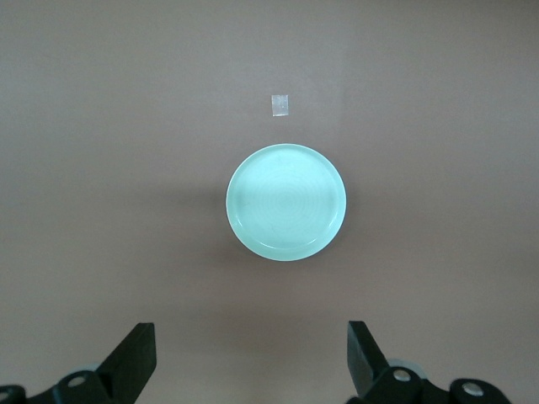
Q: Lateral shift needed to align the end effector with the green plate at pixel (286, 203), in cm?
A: 3.3 right
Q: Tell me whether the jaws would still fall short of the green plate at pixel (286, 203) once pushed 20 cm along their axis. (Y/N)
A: Y
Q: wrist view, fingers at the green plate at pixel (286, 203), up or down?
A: up
